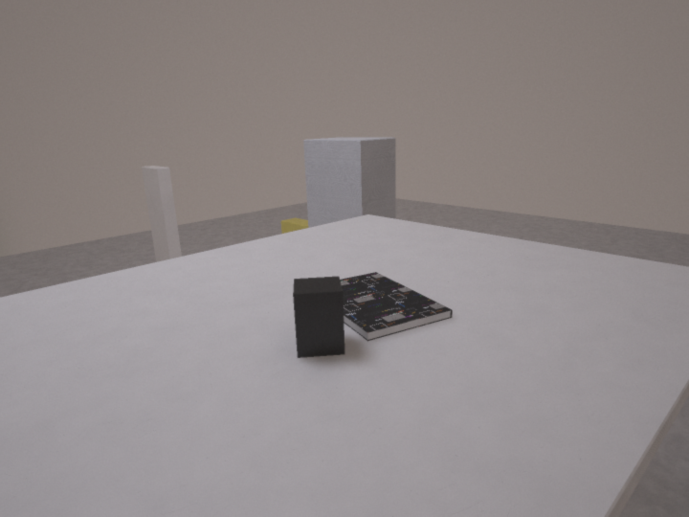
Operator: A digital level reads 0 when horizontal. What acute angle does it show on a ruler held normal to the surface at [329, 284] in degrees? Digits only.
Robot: 90
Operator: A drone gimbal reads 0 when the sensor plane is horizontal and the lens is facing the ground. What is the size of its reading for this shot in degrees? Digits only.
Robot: 73
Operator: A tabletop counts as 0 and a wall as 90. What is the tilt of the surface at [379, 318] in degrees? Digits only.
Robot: 0
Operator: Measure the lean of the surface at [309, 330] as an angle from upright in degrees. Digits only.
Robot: 0
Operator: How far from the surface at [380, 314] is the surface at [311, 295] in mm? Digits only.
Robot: 168
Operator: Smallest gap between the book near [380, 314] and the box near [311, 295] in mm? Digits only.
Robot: 24
